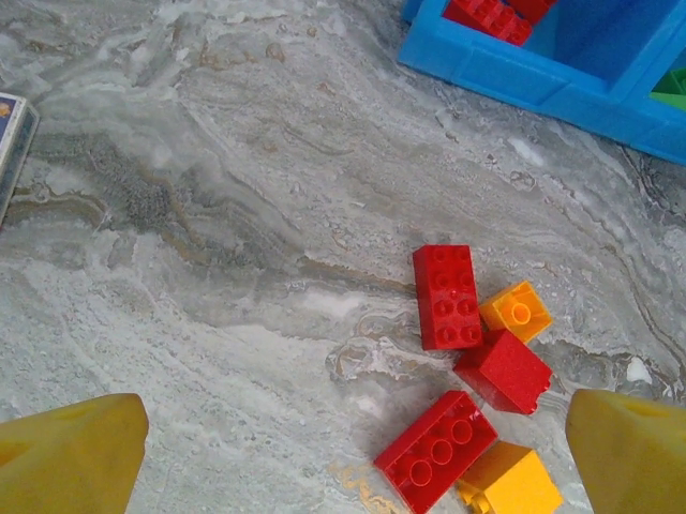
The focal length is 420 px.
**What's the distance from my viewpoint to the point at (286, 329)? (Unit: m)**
Around 0.245 metres.

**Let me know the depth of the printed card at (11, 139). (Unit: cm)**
It's 21.7 centimetres away.

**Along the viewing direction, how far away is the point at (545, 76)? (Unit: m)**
Roughly 0.277 metres from the viewpoint.

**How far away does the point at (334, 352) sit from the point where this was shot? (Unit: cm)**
Depth: 24.9 centimetres.

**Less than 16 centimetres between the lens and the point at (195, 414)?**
no

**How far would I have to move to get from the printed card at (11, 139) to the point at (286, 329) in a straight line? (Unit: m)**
Just about 0.177 metres.

